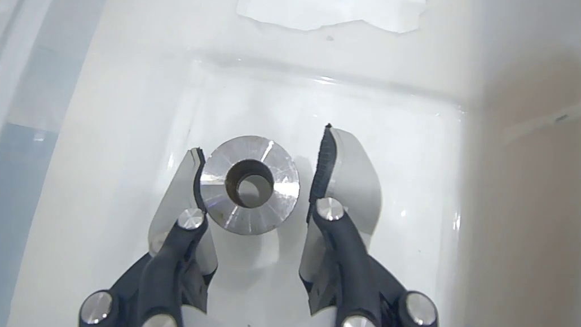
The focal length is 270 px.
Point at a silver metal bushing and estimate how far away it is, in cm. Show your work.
Position in the image: (237, 168)
Opposite edges: (232, 139), (267, 231)
Apparent size = sqrt((267 - 232)**2 + (231 - 139)**2) = 98 px
Actual size ~ 3.8 cm
Distance from the camera = focal length * actual size / apparent size = 270 * 3.8 / 98 = 10.5 cm
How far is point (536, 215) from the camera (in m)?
0.106
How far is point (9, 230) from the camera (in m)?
0.068
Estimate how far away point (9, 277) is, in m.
0.071
